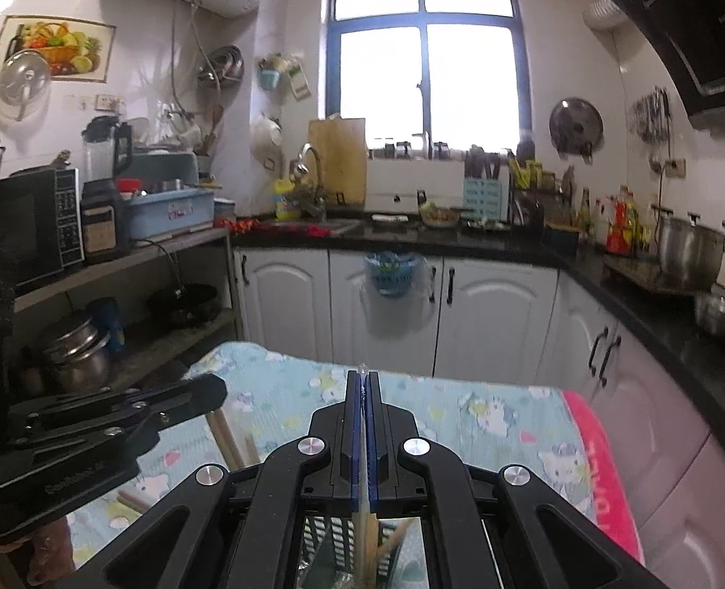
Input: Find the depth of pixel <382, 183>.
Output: Around 5 feet
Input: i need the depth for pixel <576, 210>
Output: Around 4 feet
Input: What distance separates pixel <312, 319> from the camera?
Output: Around 4 feet
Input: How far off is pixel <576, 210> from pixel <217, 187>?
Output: Around 5 feet
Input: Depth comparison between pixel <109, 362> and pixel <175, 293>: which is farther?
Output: Pixel <175, 293>
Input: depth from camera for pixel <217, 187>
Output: Around 4 feet
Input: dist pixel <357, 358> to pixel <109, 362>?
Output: Around 3 feet
